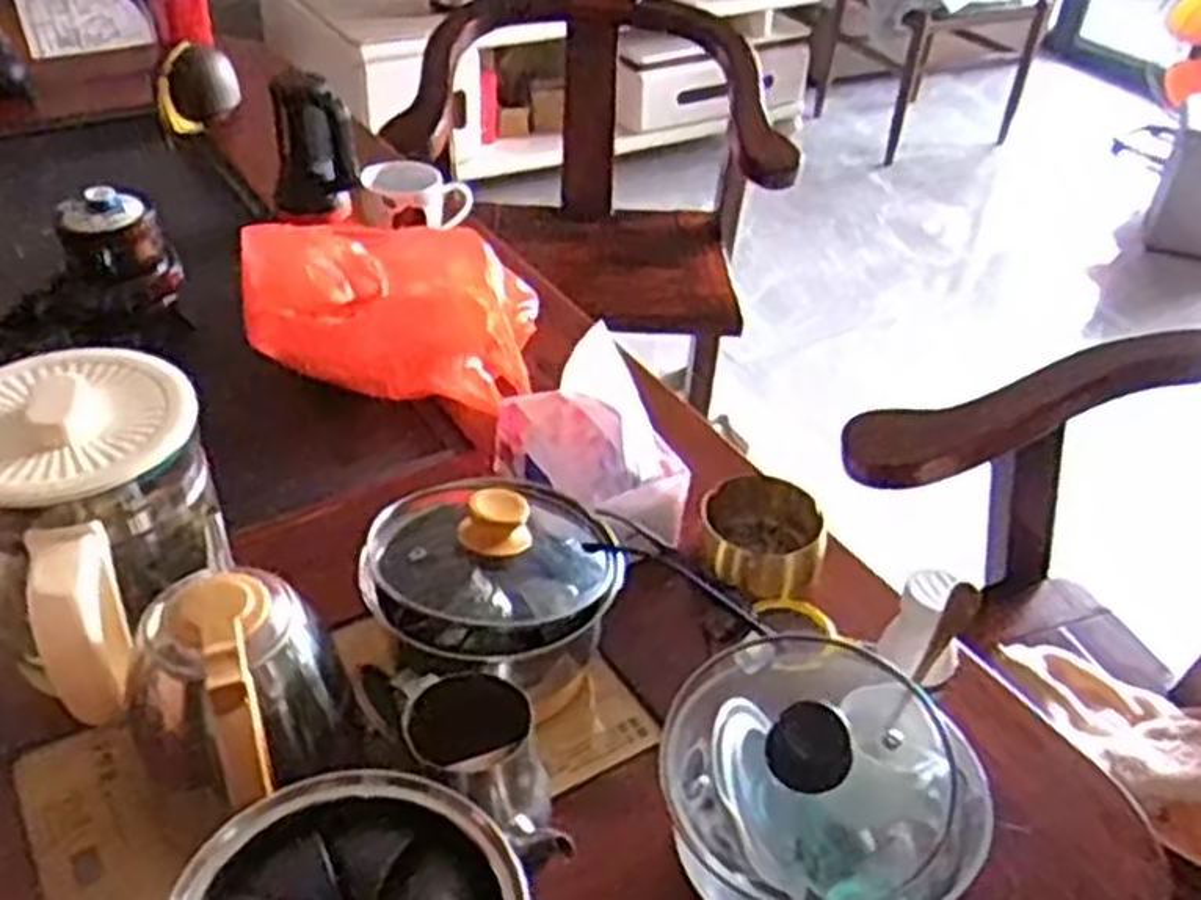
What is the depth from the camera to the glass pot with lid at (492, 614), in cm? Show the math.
Opposite edges: (364, 539), (600, 628)
Actual size across the view: about 16.5 cm
Apparent size = sqrt((600 - 364)^2 + (628 - 539)^2) = 252 px
Focal length: about 1090 px
Depth = focal length * actual size / apparent size = 1090 * 16.5 / 252 = 71.4 cm
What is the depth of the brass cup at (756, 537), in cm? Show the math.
Opposite edges: (701, 533), (828, 533)
Actual size across the view: about 9.6 cm
Apparent size = 828 - 701 = 127 px
Depth = focal length * actual size / apparent size = 1090 * 9.6 / 127 = 82.4 cm
